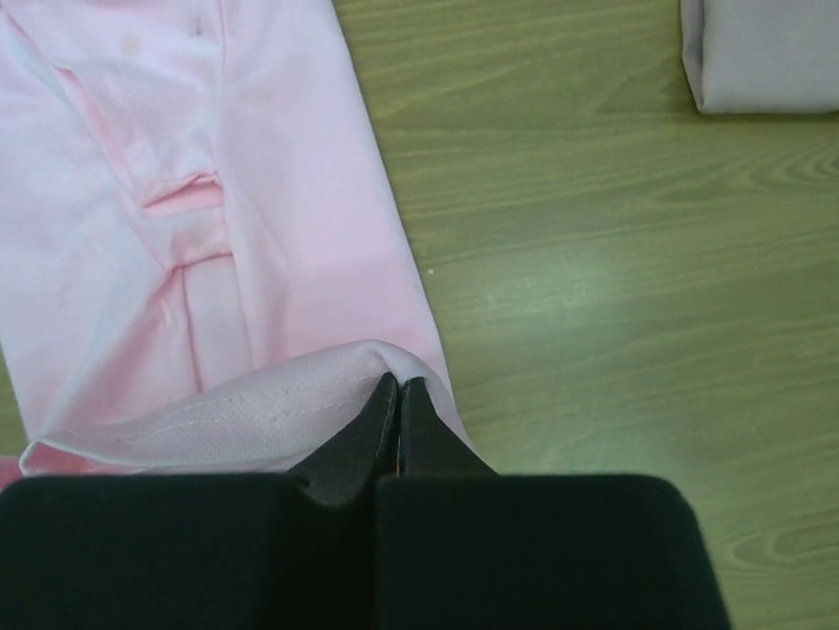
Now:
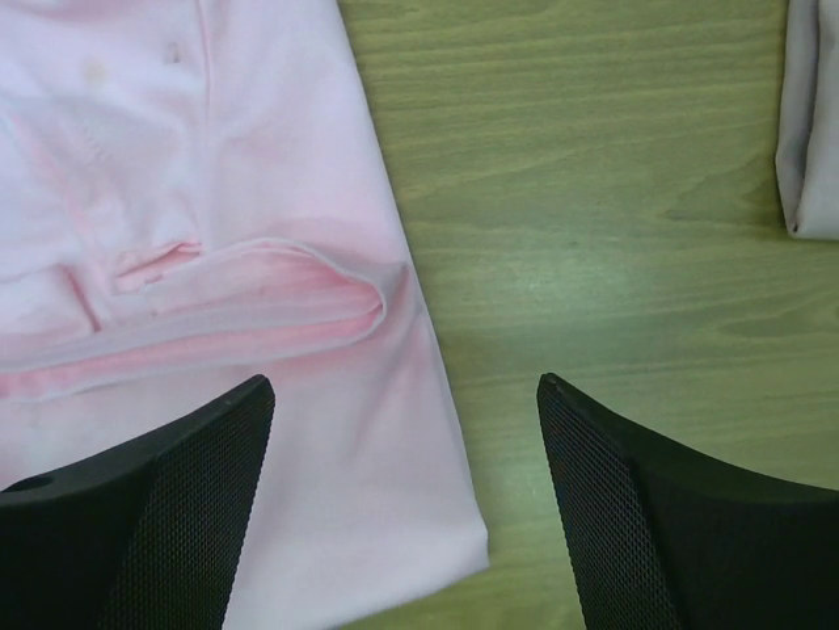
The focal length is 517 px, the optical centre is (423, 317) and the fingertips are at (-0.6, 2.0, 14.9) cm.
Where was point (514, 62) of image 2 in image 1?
[464, 1]
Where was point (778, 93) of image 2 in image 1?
[677, 7]
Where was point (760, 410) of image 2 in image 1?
[699, 262]
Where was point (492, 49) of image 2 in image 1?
out of view
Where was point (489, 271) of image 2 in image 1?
[459, 164]
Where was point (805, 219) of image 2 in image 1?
[707, 94]
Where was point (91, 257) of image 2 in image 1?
[126, 190]
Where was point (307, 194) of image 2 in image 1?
[303, 130]
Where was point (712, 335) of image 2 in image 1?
[651, 203]
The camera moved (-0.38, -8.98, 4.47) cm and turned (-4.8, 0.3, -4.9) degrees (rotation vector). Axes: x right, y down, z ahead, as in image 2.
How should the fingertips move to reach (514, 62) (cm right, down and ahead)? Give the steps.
Match in image 1: (464, 1)
Lens distortion: small
Without the rotation = (464, 1) rotated by (4.8, -0.3, 4.9) degrees = (494, -57)
Parallax in y = -57 - 62 = -119 px
Pixels from centre = -57 - 317 = -374 px
Depth = (focal length · move down - pixels from centre · move ahead) / parallax = (517 · (-8.98) - (-374) · 4.47) / (-119) = (-4642.66 - (-1671.78)) / (-119) = -2970.88 / (-119) = 25.0 cm
Right of the camera ≈ 4.5 cm
Down from the camera ≈ -12.5 cm
From the fingertips = (right, down, depth) - fingertips = (4.5, -12.5, 25.0) - (-0.6, 2.0, 14.9) = (5.1, -14.5, 10.1) cm
Between the fingers? no
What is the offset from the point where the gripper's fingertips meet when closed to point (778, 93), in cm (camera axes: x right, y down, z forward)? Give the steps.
Match in image 1: (677, 7)
Lens distortion: small
Without the rotation = (677, 7) rotated by (4.8, -0.3, 4.9) degrees = (716, -30)
Parallax in y = -30 - 93 = -123 px
Pixels from centre = -30 - 317 = -347 px
Depth = (focal length · move down - pixels from centre · move ahead) / parallax = (517 · (-8.98) - (-347) · 4.47) / (-123) = (-4642.66 - (-1551.09)) / (-123) = -3091.57 / (-123) = 25.1 cm
Right of the camera ≈ 17.5 cm
Down from the camera ≈ -11.0 cm
From the fingertips = (right, down, depth) - fingertips = (17.5, -11.0, 25.1) - (-0.6, 2.0, 14.9) = (18.1, -13.0, 10.2) cm
Between the fingers? no
